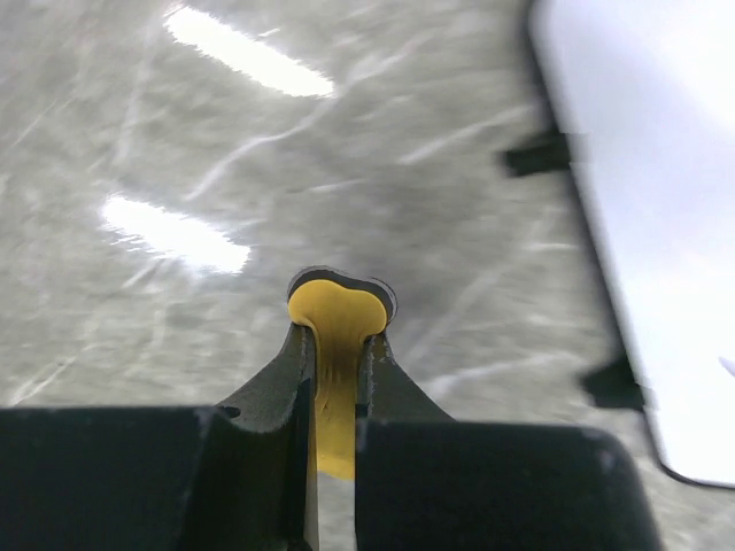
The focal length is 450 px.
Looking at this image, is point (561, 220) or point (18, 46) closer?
point (18, 46)

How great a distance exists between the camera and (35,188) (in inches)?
7.89

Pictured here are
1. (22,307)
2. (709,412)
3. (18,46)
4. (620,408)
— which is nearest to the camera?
(18,46)

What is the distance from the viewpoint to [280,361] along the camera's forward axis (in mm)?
107

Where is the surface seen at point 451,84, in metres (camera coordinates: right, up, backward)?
(0.040, 0.091, -0.210)

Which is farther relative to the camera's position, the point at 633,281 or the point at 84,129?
the point at 633,281

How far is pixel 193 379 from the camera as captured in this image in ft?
0.793

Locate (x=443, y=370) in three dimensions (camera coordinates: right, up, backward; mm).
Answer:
(45, -53, -261)

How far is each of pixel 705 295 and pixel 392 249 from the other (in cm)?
15.9

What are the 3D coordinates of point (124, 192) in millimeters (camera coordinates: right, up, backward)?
(-111, 40, -206)

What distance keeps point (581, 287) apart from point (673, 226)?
0.055m

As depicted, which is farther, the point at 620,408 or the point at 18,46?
the point at 620,408

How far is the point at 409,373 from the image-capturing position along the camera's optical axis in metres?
0.258

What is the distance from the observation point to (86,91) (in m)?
0.191

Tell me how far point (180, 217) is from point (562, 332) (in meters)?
0.218

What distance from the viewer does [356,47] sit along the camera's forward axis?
0.199 m

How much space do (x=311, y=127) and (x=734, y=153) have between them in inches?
7.66

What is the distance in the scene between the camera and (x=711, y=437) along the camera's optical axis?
242mm

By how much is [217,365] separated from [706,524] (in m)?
0.378

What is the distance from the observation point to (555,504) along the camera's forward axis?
0.109 ft

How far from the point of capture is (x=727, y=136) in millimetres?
204

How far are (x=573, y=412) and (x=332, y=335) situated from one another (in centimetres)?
22.0

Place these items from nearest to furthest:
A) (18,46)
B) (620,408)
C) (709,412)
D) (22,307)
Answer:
(18,46), (22,307), (709,412), (620,408)
